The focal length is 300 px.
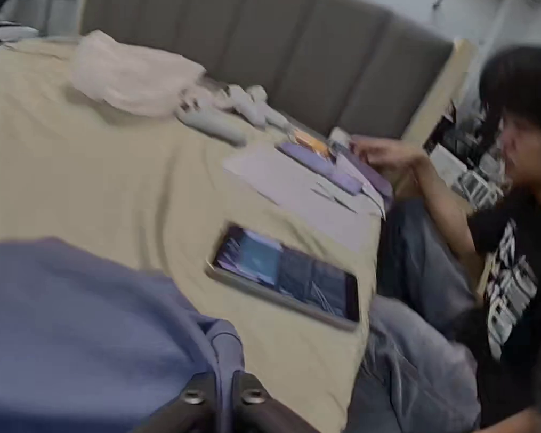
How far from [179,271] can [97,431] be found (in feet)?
0.483

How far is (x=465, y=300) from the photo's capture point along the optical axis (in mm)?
546

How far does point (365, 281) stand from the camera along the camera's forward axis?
32.9 cm

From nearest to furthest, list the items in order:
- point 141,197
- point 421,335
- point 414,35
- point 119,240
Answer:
point 119,240 → point 141,197 → point 421,335 → point 414,35

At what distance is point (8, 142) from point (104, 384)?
0.333 m

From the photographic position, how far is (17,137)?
281 mm

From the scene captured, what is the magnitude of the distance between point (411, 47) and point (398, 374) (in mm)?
623

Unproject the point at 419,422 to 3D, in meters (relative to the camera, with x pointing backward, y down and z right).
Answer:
(-0.309, 0.261, 0.209)

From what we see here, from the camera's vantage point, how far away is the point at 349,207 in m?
0.465

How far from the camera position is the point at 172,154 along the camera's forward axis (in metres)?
0.384

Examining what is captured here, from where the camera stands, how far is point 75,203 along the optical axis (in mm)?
244

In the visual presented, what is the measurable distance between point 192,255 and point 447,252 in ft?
1.918

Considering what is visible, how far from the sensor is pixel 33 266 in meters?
0.148

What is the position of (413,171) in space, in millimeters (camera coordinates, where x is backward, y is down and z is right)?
(-623, -102, 317)

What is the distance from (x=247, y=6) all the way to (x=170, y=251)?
0.669m

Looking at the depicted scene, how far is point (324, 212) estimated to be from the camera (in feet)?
1.368

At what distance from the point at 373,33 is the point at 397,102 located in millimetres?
160

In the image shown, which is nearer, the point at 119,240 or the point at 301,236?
the point at 119,240

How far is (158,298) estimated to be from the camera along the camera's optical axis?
0.493 ft

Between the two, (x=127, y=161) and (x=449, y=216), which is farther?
(x=449, y=216)

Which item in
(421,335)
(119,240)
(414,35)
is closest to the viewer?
(119,240)

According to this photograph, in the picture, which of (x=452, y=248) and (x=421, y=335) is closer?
(x=421, y=335)

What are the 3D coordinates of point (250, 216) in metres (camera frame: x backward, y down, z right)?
(-0.342, 0.000, -0.023)
